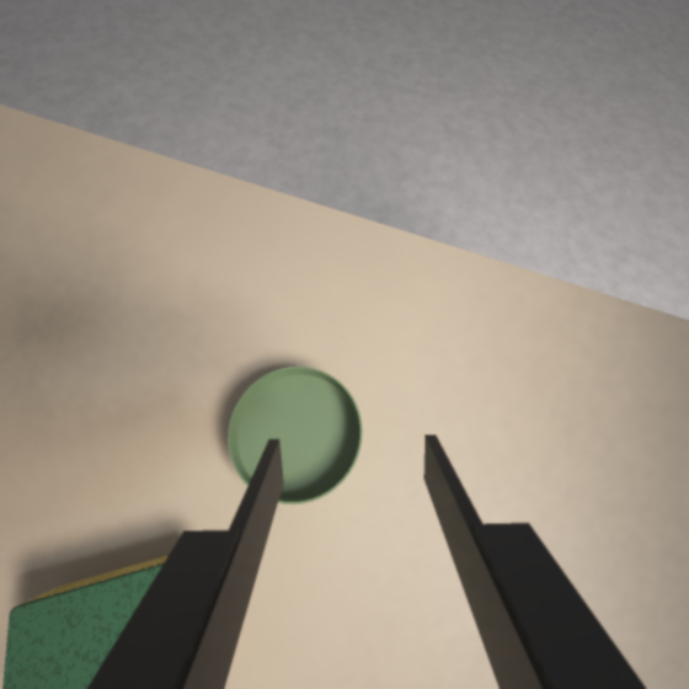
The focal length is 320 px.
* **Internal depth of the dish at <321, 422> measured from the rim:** 0.02 metres
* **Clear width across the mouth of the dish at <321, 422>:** 0.11 metres
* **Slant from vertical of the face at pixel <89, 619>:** 90°
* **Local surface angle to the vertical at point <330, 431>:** 90°
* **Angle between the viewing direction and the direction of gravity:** 21°
